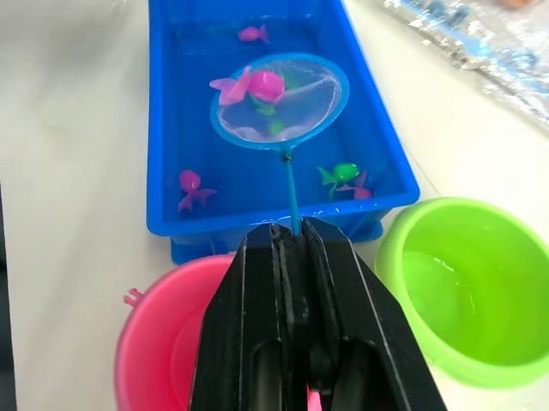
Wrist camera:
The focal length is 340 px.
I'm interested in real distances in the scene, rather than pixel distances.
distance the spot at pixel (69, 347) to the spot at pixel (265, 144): 22.5 cm
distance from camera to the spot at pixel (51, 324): 26.3 cm
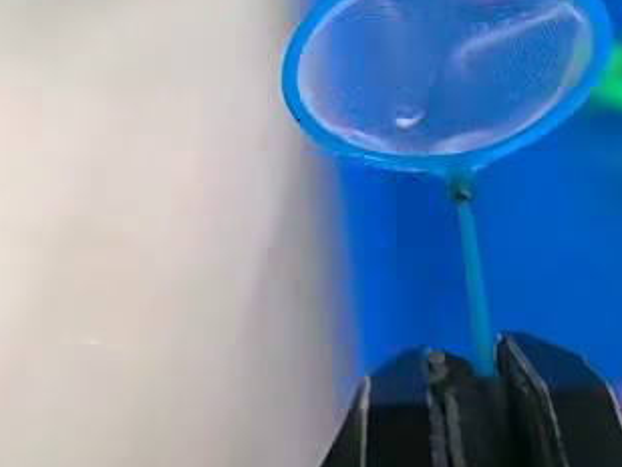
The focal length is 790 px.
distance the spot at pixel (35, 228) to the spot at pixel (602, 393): 28.2 cm
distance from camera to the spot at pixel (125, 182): 32.7 cm
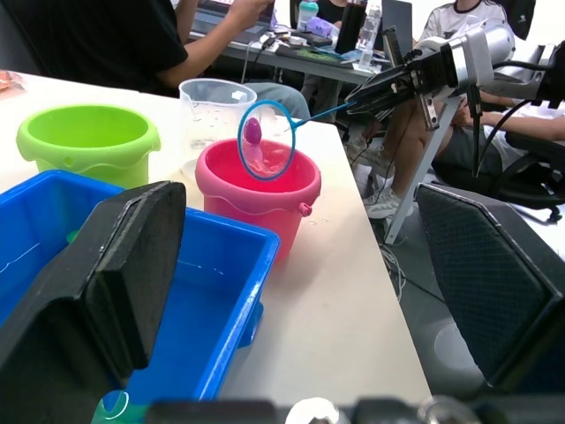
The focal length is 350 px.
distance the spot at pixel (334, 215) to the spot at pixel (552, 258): 36.0 cm
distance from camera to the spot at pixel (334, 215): 42.0 cm
